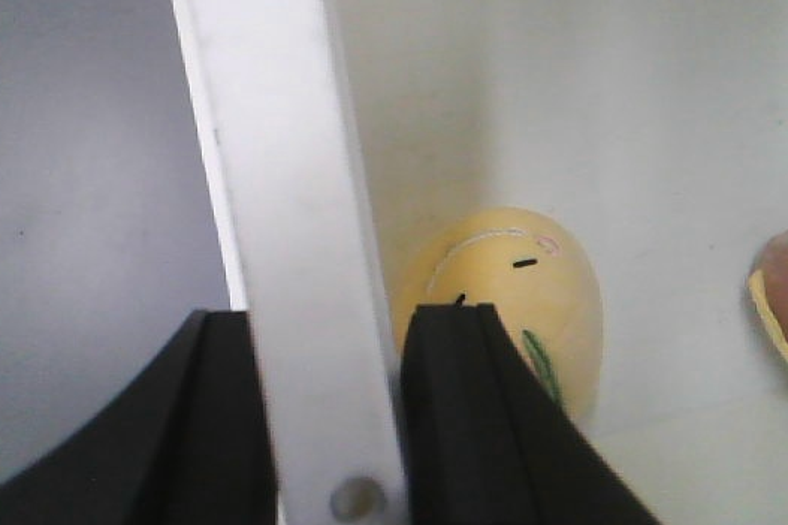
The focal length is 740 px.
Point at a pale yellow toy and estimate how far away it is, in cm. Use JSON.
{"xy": [512, 259], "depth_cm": 27.3}
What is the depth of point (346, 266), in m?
0.078
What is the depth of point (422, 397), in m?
0.085
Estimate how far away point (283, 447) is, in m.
0.076
